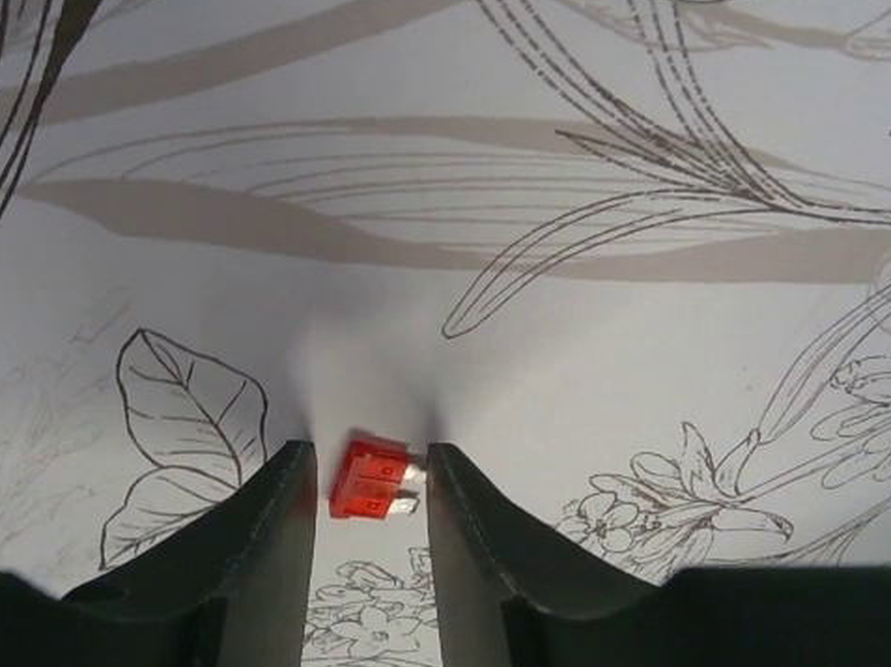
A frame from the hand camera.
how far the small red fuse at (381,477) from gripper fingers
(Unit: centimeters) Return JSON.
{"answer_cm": 1.0}
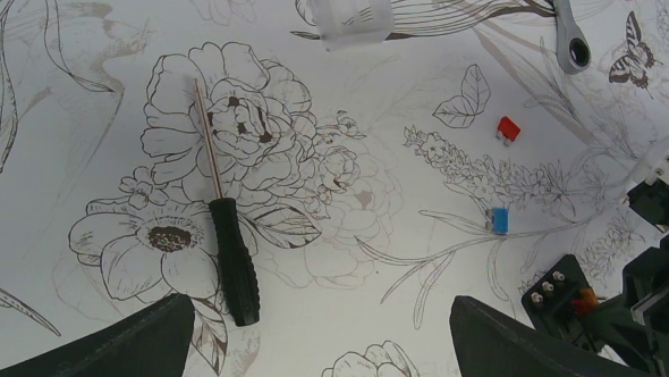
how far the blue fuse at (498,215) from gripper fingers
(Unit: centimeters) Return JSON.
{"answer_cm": 24.7}
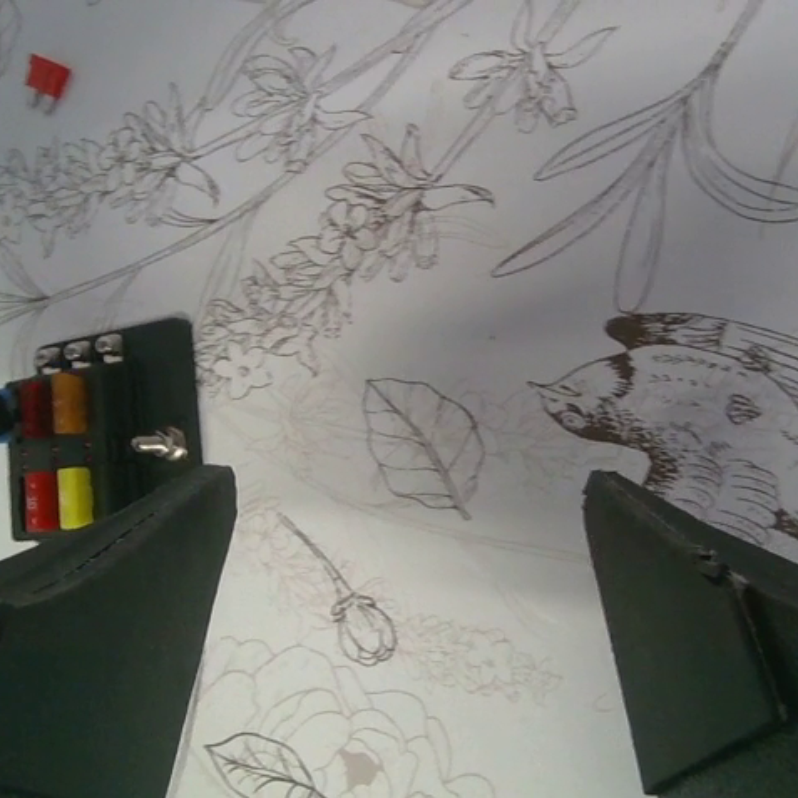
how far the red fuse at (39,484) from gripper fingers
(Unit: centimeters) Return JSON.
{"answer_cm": 13.9}
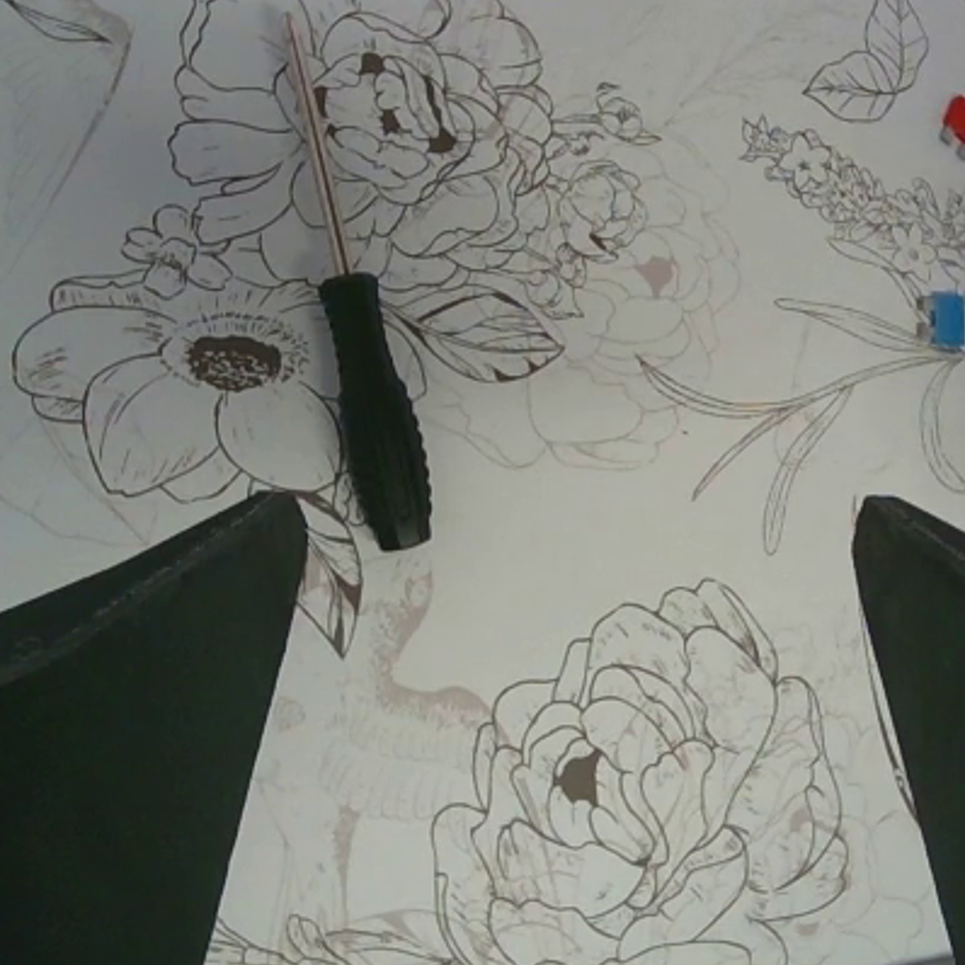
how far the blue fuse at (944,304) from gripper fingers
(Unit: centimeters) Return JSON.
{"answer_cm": 24.4}
